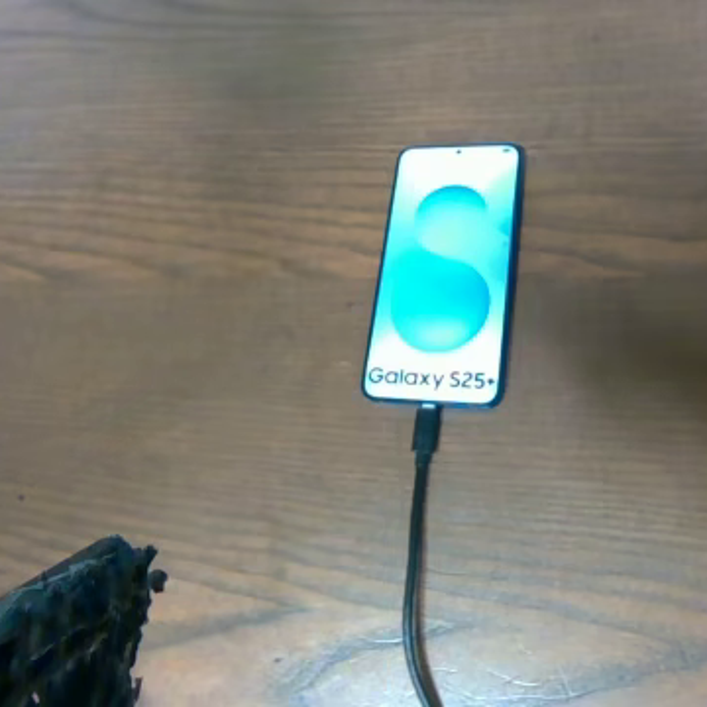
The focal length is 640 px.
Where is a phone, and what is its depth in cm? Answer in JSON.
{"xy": [452, 232], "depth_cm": 35.7}
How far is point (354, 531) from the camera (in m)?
0.321
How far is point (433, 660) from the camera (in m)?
0.294
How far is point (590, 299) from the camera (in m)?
0.338
